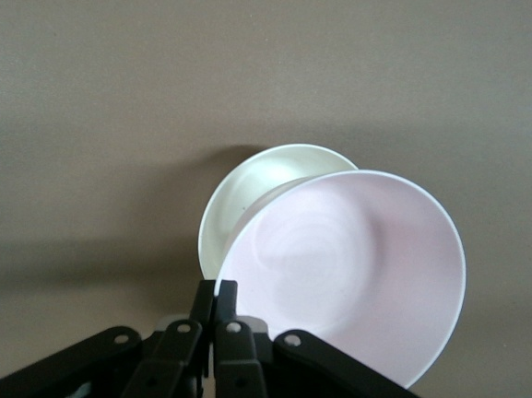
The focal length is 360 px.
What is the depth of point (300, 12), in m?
0.23
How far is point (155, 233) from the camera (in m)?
0.23
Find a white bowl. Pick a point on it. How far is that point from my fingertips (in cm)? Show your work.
Where the fingertips would meet: at (217, 315), depth ≈ 16.4 cm
White bowl: at (278, 165), depth ≈ 24.5 cm
Forward = object depth - fingertip depth = 24.5 - 16.4 = 8.1 cm
Right of the fingertips ≈ 3.7 cm
Down from the fingertips ≈ -7.3 cm
Straight-line distance = √(forward² + right² + down²) = √(8.1² + 3.7² + (-7.3)²) = 11.5 cm
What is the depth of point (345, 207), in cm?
19.6
